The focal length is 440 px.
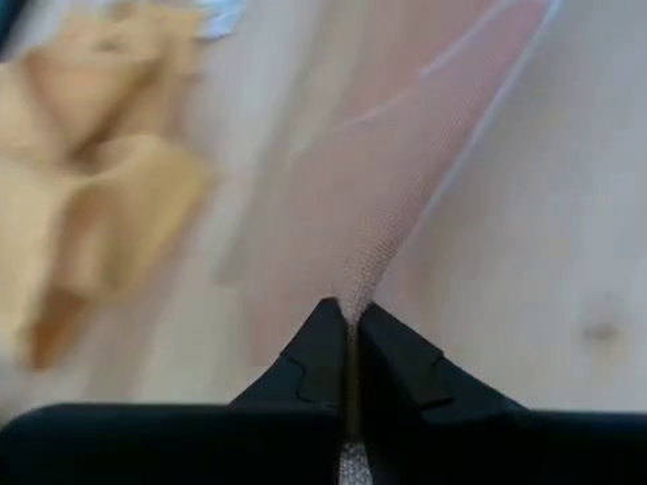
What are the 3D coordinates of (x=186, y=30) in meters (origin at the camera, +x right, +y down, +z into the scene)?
(-0.117, -0.181, 0.364)

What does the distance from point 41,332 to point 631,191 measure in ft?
1.33

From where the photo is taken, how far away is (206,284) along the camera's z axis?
312 millimetres

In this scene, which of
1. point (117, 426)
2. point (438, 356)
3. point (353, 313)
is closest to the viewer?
point (117, 426)

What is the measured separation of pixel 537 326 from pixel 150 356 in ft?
0.84

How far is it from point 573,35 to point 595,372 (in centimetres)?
22.1

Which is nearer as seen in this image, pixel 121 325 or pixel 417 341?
pixel 417 341

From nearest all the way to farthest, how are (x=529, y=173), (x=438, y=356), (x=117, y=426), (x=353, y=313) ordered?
(x=117, y=426)
(x=438, y=356)
(x=353, y=313)
(x=529, y=173)

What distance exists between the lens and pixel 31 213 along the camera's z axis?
264 millimetres

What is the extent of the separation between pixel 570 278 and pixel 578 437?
0.27 m

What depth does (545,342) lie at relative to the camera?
265 millimetres

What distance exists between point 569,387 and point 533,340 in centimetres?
3.1

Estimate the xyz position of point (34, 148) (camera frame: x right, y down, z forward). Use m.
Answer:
(-0.205, -0.066, 0.294)

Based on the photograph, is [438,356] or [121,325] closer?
[438,356]

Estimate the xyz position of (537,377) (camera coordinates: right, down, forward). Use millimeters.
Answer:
(124, 79, 261)

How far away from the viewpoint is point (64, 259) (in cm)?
28.4

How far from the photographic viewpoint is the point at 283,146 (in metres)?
0.33

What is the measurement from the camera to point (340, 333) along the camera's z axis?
84 mm

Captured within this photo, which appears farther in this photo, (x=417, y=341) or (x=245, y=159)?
(x=245, y=159)

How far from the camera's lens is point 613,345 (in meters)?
0.26

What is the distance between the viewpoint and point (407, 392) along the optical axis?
2.48 inches

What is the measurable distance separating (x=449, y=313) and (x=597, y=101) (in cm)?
16.8

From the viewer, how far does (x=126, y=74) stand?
1.073 feet
